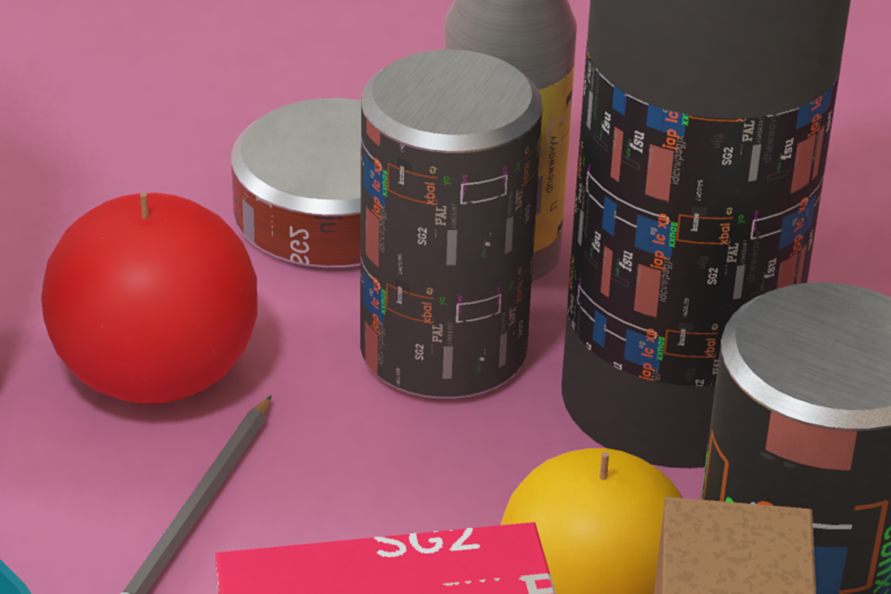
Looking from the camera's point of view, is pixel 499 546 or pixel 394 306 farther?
pixel 394 306

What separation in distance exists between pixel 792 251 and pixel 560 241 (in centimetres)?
15.9

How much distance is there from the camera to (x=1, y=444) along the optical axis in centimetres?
84.2

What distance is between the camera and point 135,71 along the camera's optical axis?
1053 mm

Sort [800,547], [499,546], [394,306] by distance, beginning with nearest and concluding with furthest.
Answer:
[499,546], [800,547], [394,306]

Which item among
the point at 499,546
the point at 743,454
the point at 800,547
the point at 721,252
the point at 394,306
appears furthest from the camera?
the point at 394,306

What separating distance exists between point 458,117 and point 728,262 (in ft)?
0.36

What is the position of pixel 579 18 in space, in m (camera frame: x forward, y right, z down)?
(1.102, 0.066, -0.136)

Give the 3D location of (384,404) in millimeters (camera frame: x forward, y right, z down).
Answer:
(866, -23, 41)

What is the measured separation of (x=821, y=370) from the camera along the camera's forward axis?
0.71 meters

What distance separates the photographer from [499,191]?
81.1 cm

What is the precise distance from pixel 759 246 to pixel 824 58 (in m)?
0.07

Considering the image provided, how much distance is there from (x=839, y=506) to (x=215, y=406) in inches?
10.19

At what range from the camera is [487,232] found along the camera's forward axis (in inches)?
32.26

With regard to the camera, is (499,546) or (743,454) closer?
(499,546)

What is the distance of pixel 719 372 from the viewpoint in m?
0.73

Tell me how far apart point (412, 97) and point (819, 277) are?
0.717 ft

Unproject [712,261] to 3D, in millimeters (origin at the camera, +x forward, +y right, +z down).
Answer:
(783, 93, -12)

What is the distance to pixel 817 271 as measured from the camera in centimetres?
94.2

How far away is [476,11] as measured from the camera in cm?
86.2

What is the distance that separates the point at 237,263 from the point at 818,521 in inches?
9.56

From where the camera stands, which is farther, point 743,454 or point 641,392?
point 641,392

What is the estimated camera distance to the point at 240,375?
0.88 metres
